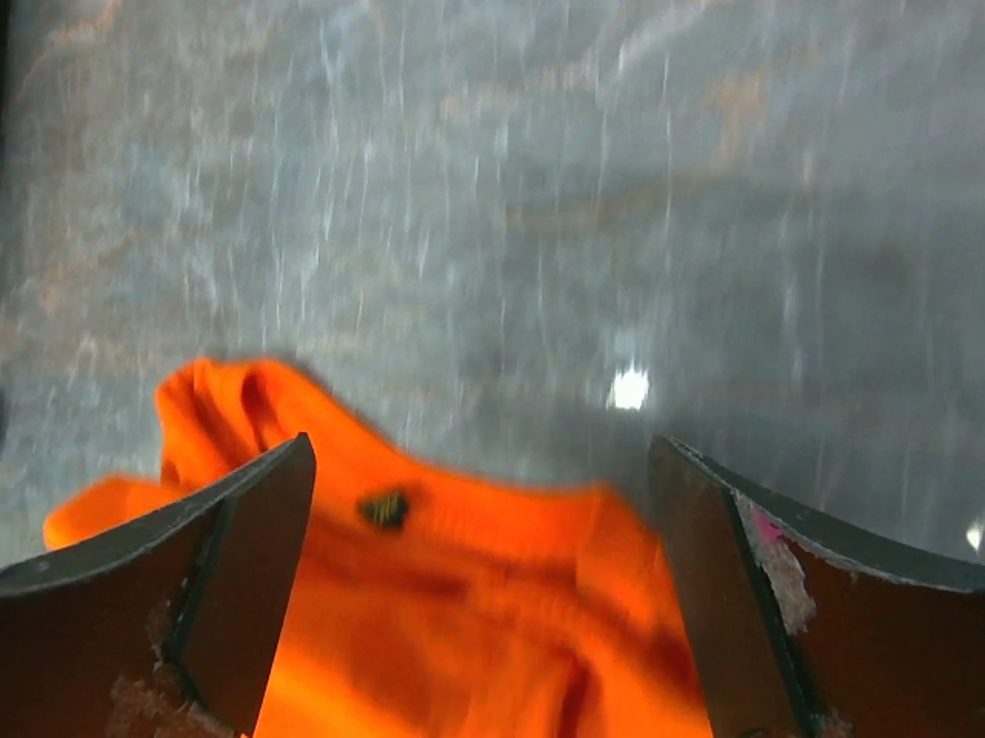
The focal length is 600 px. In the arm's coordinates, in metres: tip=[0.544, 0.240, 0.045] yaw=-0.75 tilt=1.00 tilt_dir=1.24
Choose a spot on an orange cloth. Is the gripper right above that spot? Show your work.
Orange cloth: pixel (514, 614)
Going straight down, the gripper lands at: (536, 443)
Gap right in the picture ~ 0.002 m
Gap up in the picture ~ -0.043 m
Picture right, in the arm's axes = (cos(yaw), sin(yaw)) = (cos(-0.75), sin(-0.75)) = (0.732, -0.682)
Picture up, in the arm's axes = (-sin(yaw), cos(yaw)) = (0.682, 0.732)
Move = gap right * picture right + gap up * picture up = 0.002 * (0.732, -0.682) + (-0.043) * (0.682, 0.732) = (-0.028, -0.033) m
Target = tip + move = (0.544, 0.240) + (-0.028, -0.033) = (0.516, 0.207) m
Distance to move = sqrt((-0.028)**2 + (-0.033)**2) = 0.043 m
Lined up (within 0.02 m)? 0.043 >= 0.02, so no
